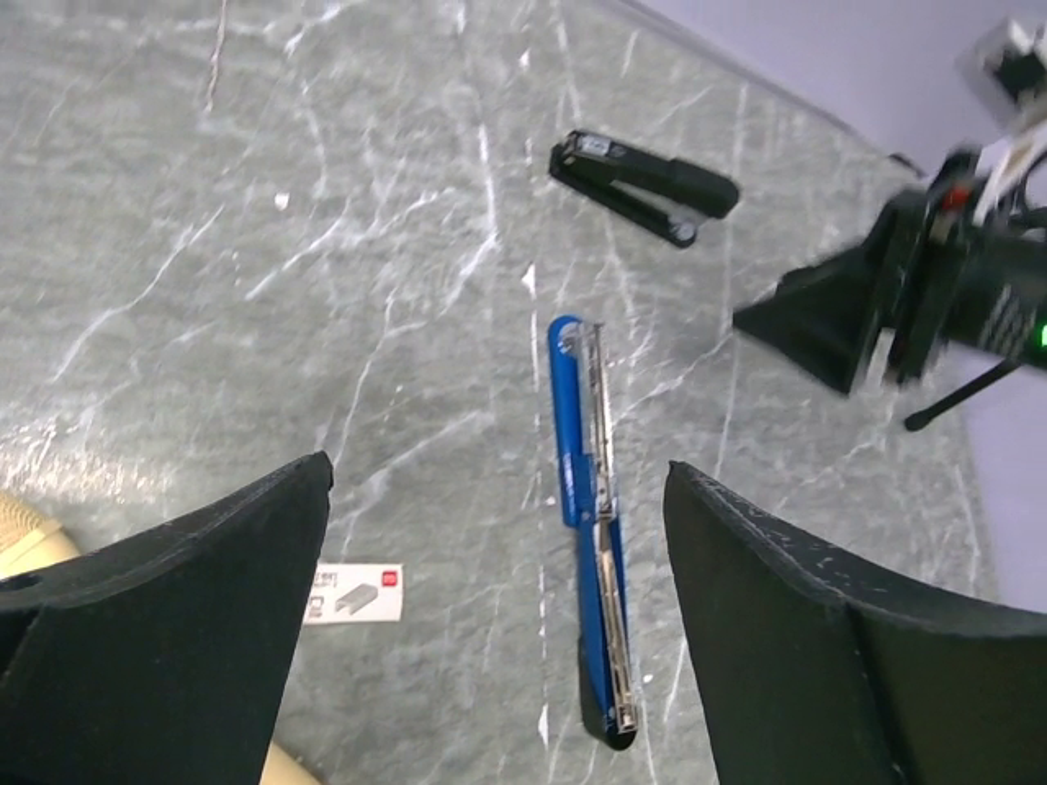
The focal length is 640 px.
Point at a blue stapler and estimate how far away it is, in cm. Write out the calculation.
Position in the image: (586, 489)
Opposite edges: (573, 317), (611, 747)
Size in pixels = √((611 - 573)² + (747 - 317)²) = 432 px
Actual size ≈ 28.6 cm
Depth = focal length × actual size / size in pixels = 640 × 28.6 / 432 = 42.4 cm
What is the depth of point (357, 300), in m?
0.40
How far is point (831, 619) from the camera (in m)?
0.07
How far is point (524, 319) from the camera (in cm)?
46.3
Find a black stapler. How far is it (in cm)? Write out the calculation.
Position in the image: (630, 180)
Opposite edges: (562, 142), (715, 218)
Size in pixels = √((715 - 562)² + (218 - 142)²) = 171 px
Actual size ≈ 13.9 cm
Depth = focal length × actual size / size in pixels = 640 × 13.9 / 171 = 52.0 cm
